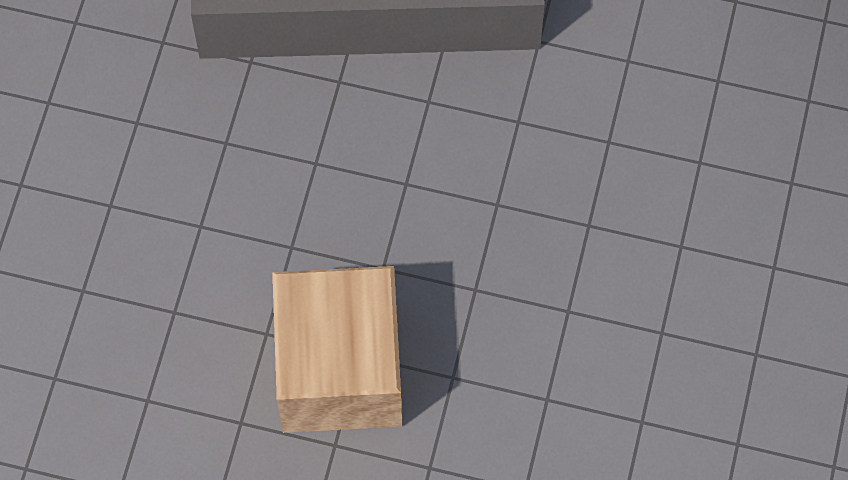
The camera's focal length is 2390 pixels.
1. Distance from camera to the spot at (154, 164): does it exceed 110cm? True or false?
false
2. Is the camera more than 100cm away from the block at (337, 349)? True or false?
false
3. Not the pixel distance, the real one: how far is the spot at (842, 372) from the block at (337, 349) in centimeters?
14.4
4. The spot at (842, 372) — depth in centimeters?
67.1
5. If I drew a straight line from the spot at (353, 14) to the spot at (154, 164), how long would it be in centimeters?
7.3
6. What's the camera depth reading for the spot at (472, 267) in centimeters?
68.3
